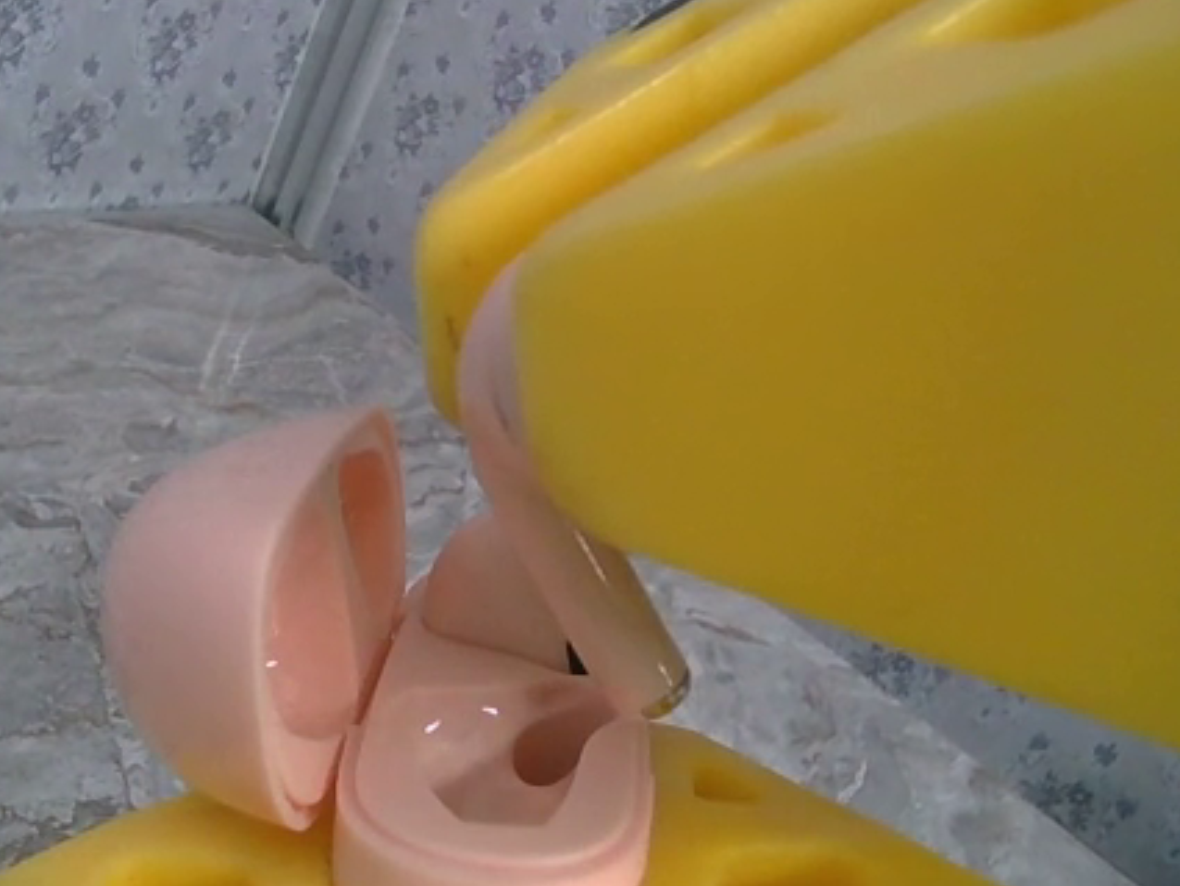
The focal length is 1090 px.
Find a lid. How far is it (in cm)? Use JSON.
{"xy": [256, 570], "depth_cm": 6.1}
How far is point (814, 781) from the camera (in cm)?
49.3
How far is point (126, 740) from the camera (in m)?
0.359
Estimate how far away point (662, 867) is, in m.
0.063
